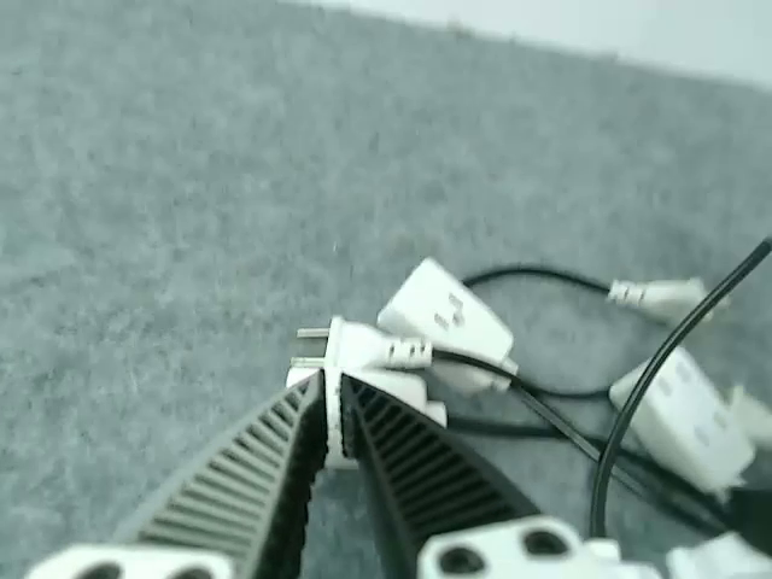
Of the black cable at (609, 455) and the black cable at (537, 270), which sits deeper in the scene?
the black cable at (537, 270)
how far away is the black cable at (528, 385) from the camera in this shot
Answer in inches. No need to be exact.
8in
